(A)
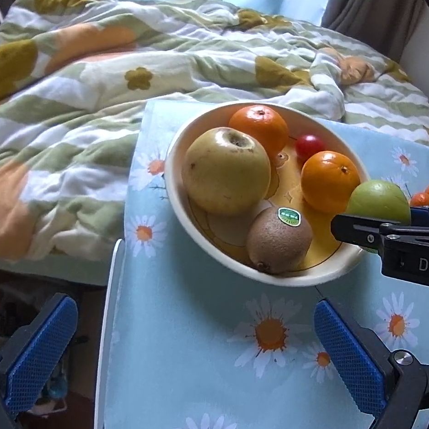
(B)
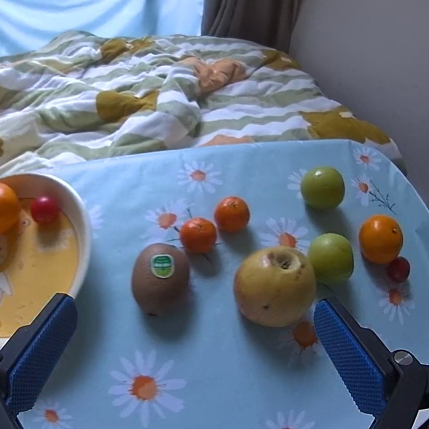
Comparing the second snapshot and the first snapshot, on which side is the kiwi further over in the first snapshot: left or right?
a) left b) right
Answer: b
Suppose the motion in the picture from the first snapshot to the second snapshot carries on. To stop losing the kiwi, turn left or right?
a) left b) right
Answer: a
